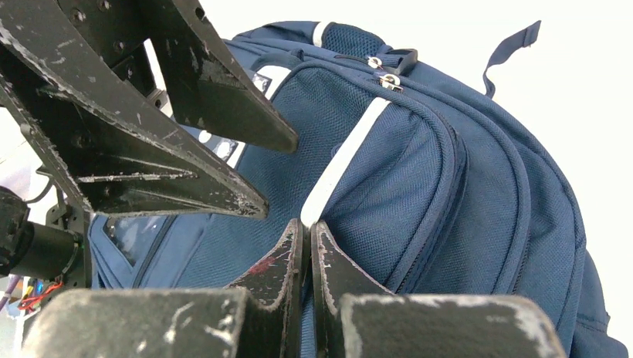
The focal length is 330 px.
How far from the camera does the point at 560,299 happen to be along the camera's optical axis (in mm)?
151

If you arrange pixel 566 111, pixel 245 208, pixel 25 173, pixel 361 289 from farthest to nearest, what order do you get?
1. pixel 25 173
2. pixel 566 111
3. pixel 245 208
4. pixel 361 289

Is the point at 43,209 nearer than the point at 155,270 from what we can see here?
No

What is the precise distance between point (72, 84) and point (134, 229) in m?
0.249

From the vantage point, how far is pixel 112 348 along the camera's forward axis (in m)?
0.031

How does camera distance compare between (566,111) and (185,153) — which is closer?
(185,153)

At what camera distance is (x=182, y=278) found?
0.247 metres

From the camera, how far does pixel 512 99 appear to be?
0.318m

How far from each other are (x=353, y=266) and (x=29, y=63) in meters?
0.114

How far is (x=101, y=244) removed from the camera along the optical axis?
340 millimetres

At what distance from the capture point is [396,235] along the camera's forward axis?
0.440 ft

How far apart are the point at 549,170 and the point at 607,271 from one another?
132 mm

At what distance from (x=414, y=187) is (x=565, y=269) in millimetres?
84

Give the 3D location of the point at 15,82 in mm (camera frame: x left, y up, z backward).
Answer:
(97, 31, -107)

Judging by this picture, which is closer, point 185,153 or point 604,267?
point 185,153

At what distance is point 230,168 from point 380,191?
0.065m

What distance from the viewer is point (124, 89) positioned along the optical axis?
119 millimetres

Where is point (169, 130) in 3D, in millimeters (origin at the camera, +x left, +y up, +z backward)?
(56, 18, -127)

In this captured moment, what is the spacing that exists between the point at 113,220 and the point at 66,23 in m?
0.289

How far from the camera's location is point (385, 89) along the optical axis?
0.542 feet

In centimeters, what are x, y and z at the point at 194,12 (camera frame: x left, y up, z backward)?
(5.8, 7.8, -15.7)

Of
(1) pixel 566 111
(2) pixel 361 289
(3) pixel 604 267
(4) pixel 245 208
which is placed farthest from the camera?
(1) pixel 566 111

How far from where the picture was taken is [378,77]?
18.2 centimetres
